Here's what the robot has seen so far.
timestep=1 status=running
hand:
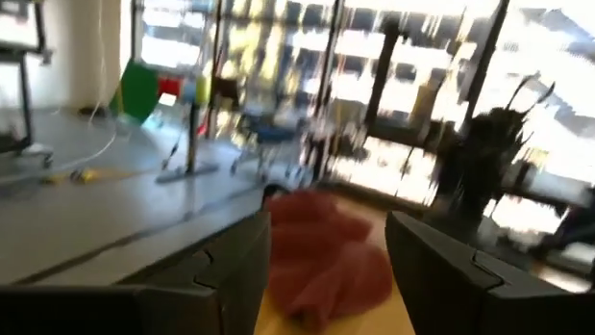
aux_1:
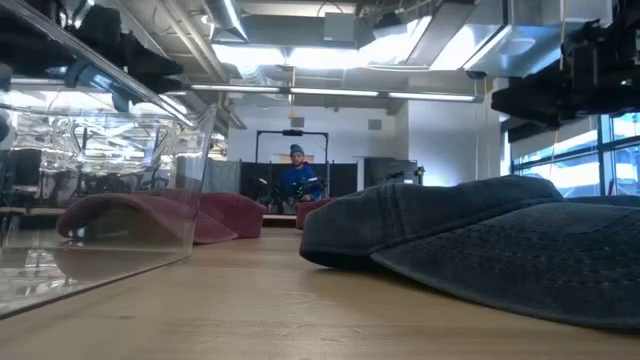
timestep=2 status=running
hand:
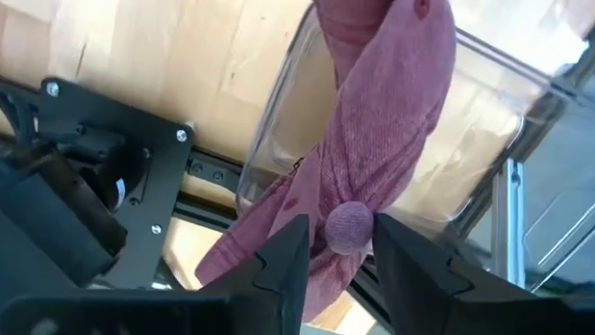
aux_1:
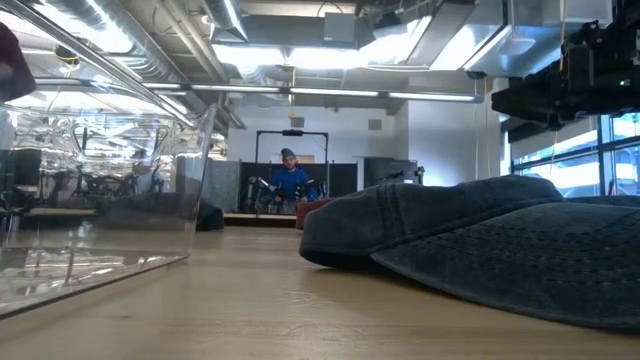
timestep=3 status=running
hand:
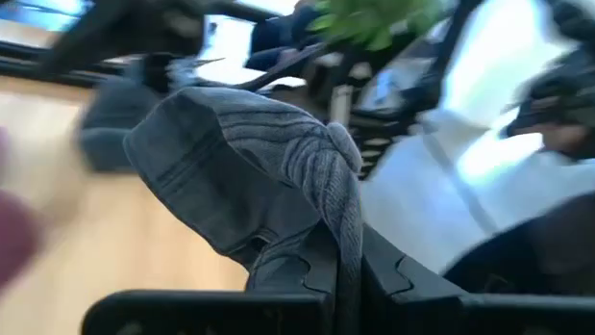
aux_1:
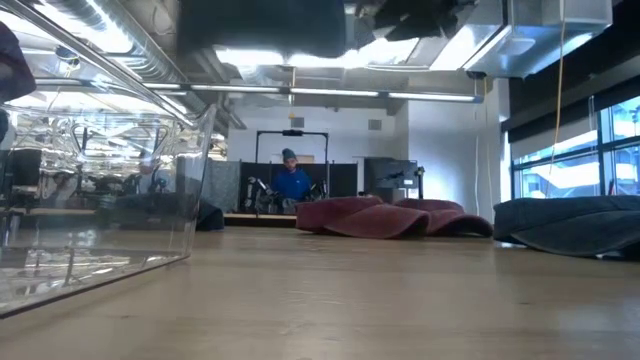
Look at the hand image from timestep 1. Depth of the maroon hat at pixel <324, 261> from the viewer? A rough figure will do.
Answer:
Roughly 0.4 metres
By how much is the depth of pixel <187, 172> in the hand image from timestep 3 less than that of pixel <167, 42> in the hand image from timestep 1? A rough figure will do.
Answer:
4.1 metres
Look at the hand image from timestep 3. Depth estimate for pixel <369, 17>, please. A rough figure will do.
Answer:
Roughly 0.5 metres
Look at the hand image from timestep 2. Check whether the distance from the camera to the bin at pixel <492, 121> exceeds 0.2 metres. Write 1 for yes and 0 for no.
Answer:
1
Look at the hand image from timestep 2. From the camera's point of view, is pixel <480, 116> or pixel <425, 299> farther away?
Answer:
Pixel <480, 116>
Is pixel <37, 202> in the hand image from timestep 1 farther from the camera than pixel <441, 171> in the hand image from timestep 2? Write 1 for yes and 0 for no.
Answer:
1
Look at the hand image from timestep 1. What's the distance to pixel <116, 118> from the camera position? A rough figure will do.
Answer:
Roughly 4.6 metres
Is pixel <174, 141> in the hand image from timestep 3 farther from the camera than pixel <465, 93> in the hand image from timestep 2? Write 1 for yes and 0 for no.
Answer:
0
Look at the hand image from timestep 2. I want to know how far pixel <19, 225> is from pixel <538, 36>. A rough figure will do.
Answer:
Roughly 0.4 metres
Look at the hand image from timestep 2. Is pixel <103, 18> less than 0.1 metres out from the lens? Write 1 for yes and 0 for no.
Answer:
0
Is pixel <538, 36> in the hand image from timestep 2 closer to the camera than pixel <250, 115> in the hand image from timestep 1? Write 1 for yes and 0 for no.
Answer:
1
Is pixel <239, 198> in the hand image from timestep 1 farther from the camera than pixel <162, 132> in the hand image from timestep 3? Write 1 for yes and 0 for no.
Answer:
1
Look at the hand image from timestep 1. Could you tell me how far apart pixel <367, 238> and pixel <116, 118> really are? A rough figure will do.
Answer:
Roughly 4.9 metres
